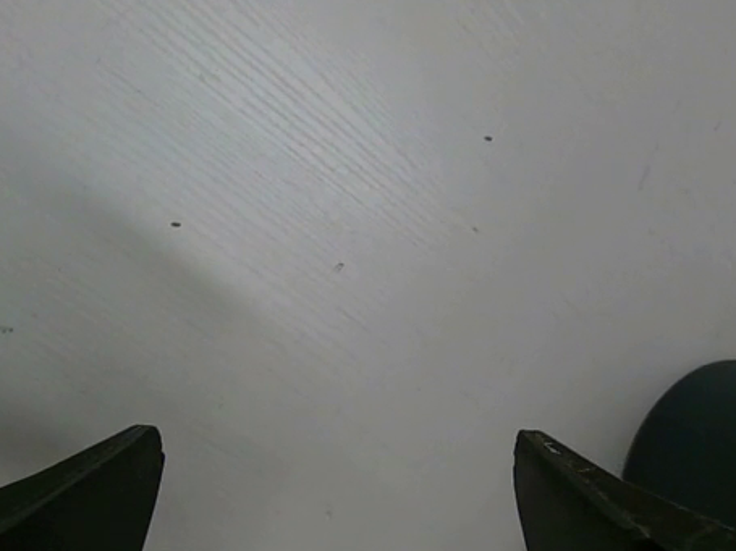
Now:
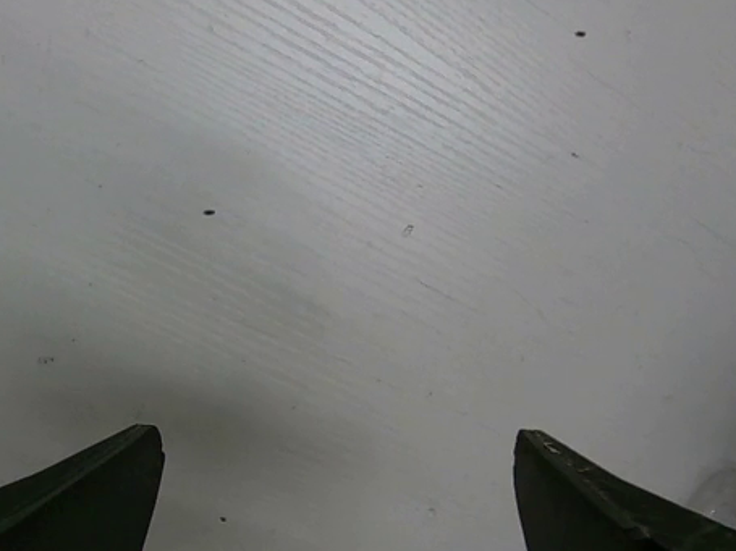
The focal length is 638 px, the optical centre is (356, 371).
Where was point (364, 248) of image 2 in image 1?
[301, 276]
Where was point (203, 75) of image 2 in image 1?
[189, 112]
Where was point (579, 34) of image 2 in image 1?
[487, 139]
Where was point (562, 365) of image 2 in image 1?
[450, 399]
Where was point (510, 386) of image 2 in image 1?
[406, 412]
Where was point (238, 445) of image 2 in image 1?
[167, 432]
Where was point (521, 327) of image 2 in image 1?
[420, 362]
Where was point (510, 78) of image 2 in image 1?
[432, 161]
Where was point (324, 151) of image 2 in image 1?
[279, 191]
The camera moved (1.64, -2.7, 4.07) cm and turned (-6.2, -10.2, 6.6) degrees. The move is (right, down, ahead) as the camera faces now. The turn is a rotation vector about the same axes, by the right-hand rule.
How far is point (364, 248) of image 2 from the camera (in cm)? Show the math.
In image 1: (301, 276)
Lens distortion: small
With the camera's turn undone = (301, 276) rotated by (6.2, 10.2, -6.6) degrees = (400, 205)
Disparity in y = 205 - 248 = -43 px
Pixels from centre = 205 - 371 = -166 px
Depth = (focal length × move down - pixels from centre × move ahead) / disparity = (638 × (-2.7) - (-166) × 4.07) / (-43) = (-1722.6 - (-675.62)) / (-43) = -1046.98 / (-43) = 24.3 cm
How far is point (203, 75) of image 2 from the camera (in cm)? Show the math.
In image 1: (189, 112)
Lens distortion: small
With the camera's turn undone = (189, 112) rotated by (6.2, 10.2, -6.6) degrees = (268, 54)
Disparity in x = 268 - 203 = 65 px
Pixels from centre = 268 - 356 = -88 px
Depth = (focal length × move right - pixels from centre × move ahead) / disparity = (638 × 1.64 - (-88) × 4.07) / 65 = (1046.32 - (-358.16)) / 65 = 1404.48 / 65 = 21.6 cm
